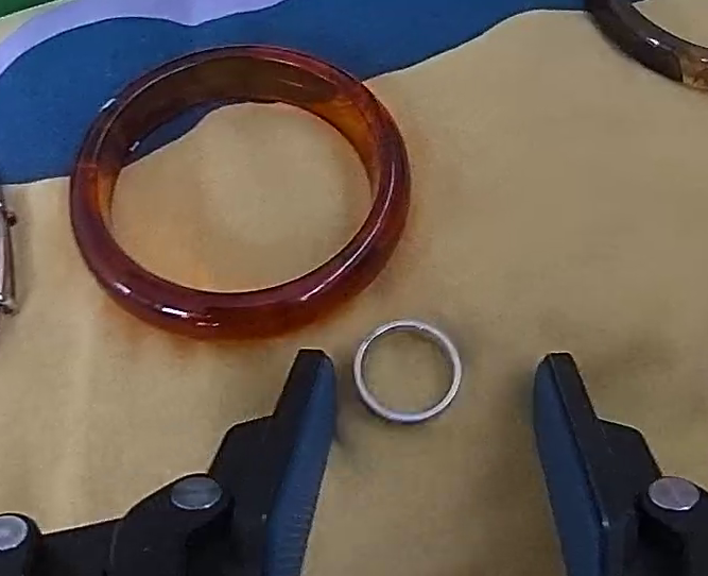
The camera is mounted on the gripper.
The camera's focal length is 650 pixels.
Measured in 3D, the distance from the spot at pixel (551, 236) to the spot at pixel (48, 58) is 14.0 cm.
The straight-line distance between the spot at pixel (163, 463) and the spot at pixel (182, 506) is 4.3 cm.
Depth-wise, of the spot at pixel (48, 58) and the spot at pixel (582, 480), the nearer is the spot at pixel (582, 480).
